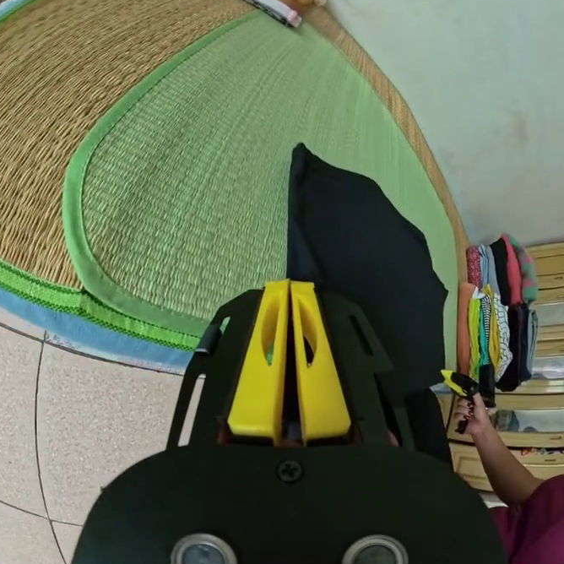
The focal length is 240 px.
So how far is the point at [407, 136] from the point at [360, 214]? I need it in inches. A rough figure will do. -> 25 inches
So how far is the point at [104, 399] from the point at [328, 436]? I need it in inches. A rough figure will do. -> 30 inches
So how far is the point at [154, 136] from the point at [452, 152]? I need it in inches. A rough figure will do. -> 52 inches
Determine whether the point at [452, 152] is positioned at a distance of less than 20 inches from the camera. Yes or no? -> No
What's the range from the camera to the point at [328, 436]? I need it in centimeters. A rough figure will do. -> 6 centimeters
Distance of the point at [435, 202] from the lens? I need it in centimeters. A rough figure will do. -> 81 centimeters
